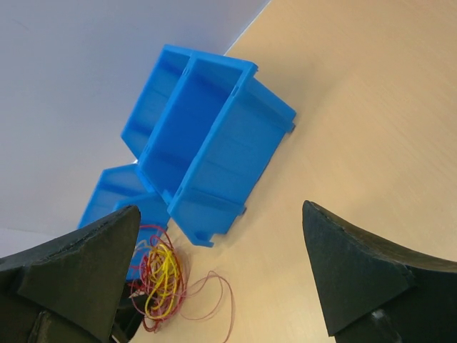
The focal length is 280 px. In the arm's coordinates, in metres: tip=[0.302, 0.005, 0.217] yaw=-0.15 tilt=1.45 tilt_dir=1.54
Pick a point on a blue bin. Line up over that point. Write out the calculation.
Blue bin: at (216, 125)
Spot straight below the gripper: (376, 263)
Gap right in the image ≈ -0.090 m
Gap up in the image ≈ 0.153 m
Image right, in the arm's axes = (cos(yaw), sin(yaw)) = (cos(-0.15), sin(-0.15)) = (0.989, -0.149)
Image up, in the arm's axes = (-sin(yaw), cos(yaw)) = (0.149, 0.989)
Move = gap right * image right + gap up * image up = -0.090 * (0.989, -0.149) + 0.153 * (0.149, 0.989) = (-0.066, 0.165) m
Target = tip + move = (0.302, 0.005) + (-0.066, 0.165) = (0.236, 0.170) m
Length of the move = sqrt((-0.066)^2 + 0.165^2) = 0.178 m
Lined up to begin with (within 0.02 m)? 0.178 >= 0.02, so no
